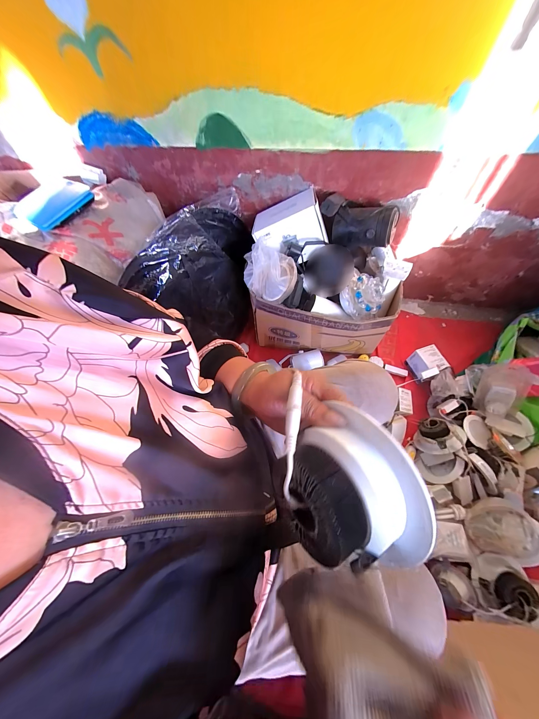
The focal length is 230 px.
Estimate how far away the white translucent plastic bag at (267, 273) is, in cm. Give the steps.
Edges: (270, 236), (270, 302)
Real span ≈ 18.7 cm
Apparent span = 302 − 236 = 66 px
Distance = focal length × real span / apparent span = 230 × 18.7 / 66 = 65.2 cm
